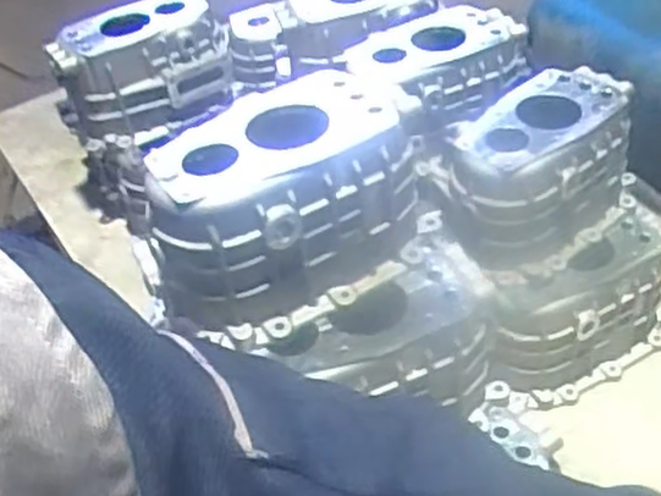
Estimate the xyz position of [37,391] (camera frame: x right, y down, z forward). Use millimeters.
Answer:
(-68, 33, 200)

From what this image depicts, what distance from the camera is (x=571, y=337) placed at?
1.072m

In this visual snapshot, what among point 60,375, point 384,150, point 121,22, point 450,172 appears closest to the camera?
point 60,375

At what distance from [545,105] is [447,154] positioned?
161 millimetres

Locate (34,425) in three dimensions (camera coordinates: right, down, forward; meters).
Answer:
(-0.068, 0.041, 0.200)

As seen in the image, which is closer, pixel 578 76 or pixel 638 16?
pixel 578 76

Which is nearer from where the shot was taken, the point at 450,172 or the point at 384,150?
the point at 384,150

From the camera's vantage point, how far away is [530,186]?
1.034 metres

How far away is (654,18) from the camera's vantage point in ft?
4.642

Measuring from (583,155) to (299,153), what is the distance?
1.468 ft

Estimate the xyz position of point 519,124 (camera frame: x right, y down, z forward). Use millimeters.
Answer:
(243, -160, 1085)

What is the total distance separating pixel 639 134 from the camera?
4.504ft

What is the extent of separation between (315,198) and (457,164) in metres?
0.327

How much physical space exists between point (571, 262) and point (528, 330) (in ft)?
0.416

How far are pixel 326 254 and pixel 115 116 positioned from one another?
2.276 ft

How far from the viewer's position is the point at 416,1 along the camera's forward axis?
139.9 cm

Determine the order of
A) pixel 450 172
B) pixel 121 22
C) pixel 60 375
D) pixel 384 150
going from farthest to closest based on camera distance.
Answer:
pixel 121 22, pixel 450 172, pixel 384 150, pixel 60 375

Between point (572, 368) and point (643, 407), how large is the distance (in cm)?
11.5

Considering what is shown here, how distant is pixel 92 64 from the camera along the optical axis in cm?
134.4

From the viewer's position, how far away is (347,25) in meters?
1.305

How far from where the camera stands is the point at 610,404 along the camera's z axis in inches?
44.75

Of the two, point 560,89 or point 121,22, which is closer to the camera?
point 560,89

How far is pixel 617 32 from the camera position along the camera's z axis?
1445 mm
